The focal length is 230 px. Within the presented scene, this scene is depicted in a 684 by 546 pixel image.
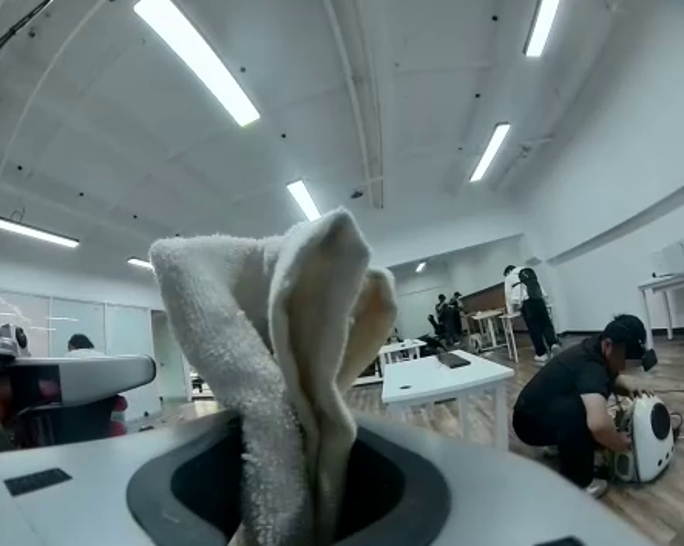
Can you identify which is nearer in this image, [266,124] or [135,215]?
[266,124]

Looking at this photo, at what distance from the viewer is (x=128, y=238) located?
3206 millimetres

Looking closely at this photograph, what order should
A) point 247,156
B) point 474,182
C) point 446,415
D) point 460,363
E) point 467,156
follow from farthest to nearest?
point 474,182 > point 467,156 > point 247,156 > point 446,415 > point 460,363

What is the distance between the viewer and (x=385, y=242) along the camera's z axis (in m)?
4.73

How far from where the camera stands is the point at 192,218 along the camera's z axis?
3.66m

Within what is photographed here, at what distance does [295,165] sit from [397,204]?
238.9cm

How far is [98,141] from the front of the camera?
5.214 ft

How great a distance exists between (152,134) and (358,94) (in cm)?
242.4

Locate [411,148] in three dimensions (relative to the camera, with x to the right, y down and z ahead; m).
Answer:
(1.107, -1.884, 3.421)

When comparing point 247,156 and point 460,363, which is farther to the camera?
point 247,156

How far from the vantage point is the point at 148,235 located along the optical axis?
11.196 feet

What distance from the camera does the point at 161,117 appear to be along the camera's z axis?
1.82 meters

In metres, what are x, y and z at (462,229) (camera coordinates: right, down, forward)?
(2.407, -0.881, 4.569)

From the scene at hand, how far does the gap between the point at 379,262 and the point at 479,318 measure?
260.1cm

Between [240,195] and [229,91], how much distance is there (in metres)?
2.46

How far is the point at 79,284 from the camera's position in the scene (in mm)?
2429

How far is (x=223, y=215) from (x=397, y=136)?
3203mm

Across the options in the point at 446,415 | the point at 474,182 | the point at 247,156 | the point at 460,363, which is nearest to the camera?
the point at 460,363

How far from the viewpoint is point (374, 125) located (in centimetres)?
285.0

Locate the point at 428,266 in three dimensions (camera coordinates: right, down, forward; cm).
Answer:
(218.3, -18.7, 592.8)

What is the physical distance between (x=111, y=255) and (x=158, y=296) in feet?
4.71

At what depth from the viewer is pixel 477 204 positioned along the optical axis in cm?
461.0

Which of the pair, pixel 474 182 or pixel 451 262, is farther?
pixel 451 262
